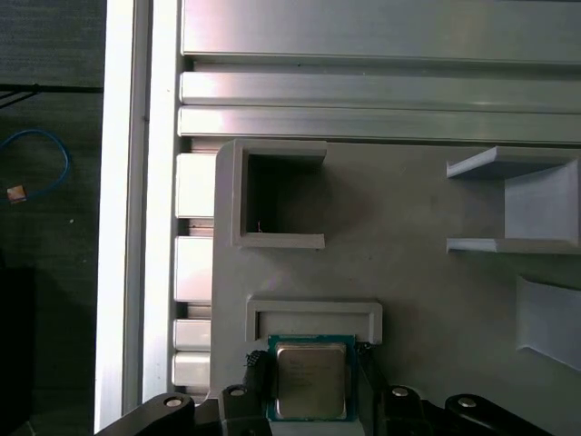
Length of the straight line joining the small square cpu at pixel (310,382) and the grey plastic fixture plate at pixel (427,273)? Reply in plain English.
72 mm
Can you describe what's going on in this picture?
A black gripper is at a computer processor over a grey plate with raised holders, beside shiny metal rails and a dark floor.
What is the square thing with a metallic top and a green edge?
It is a computer processor, or CPU.
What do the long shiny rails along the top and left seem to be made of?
Silver metal, probably aluminium
Estimate the camera's range to the point at (177,15). Reply in plain English.
Maybe 176 mm.
